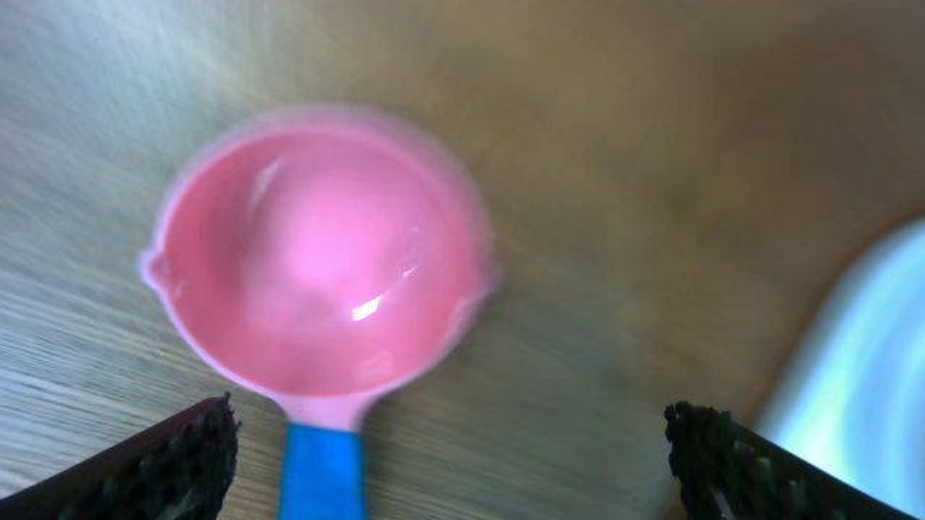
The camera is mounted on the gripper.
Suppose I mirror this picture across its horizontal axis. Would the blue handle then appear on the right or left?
left
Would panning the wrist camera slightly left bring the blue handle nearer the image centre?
yes
